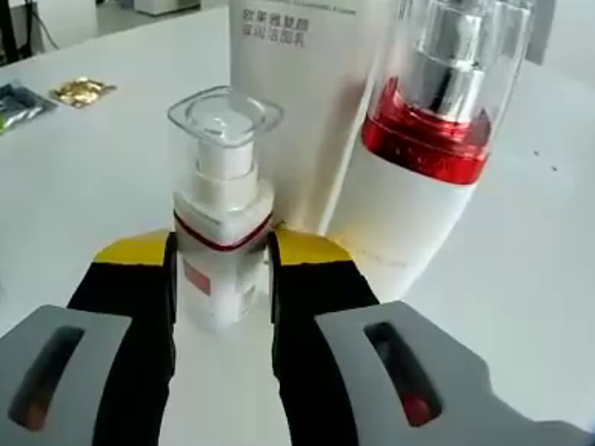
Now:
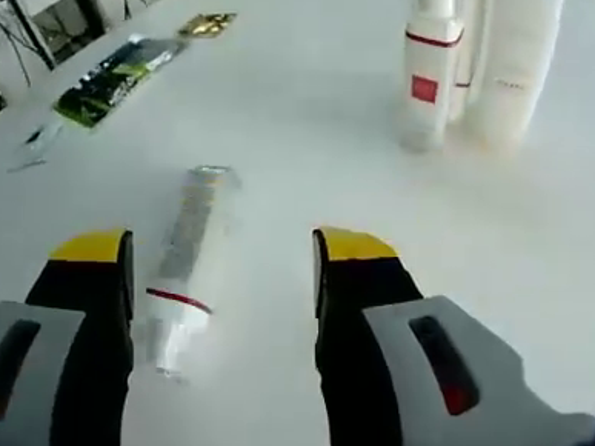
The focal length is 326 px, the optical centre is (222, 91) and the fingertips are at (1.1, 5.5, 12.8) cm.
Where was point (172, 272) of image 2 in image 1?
out of view
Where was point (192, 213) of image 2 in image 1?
out of view
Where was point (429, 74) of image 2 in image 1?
[201, 268]
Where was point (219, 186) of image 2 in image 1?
out of view
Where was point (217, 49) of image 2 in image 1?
[76, 123]
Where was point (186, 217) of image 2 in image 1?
out of view
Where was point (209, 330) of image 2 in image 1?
out of view
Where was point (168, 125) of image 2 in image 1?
out of view
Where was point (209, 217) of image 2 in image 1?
out of view
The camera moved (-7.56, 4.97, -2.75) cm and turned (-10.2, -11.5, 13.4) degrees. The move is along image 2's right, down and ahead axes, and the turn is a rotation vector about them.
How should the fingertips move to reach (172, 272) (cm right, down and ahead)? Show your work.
Match in image 1: out of view, so can't triangulate
Depth ≈ 13.7 cm
Right of the camera ≈ -2.4 cm
Down from the camera ≈ 8.7 cm
From the fingertips = (right, down, depth) - fingertips = (-2.4, 8.7, 13.7) - (1.1, 5.5, 12.8) = (-3.5, 3.2, 0.9) cm
Would closing now pinch that exact spot? no
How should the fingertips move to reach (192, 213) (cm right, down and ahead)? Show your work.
Match in image 1: out of view, so can't triangulate
Depth ≈ 16.6 cm
Right of the camera ≈ -1.6 cm
Down from the camera ≈ 6.5 cm
From the fingertips = (right, down, depth) - fingertips = (-1.6, 6.5, 16.6) - (1.1, 5.5, 12.8) = (-2.7, 1.0, 3.8) cm
Would closing now pinch that exact spot? no
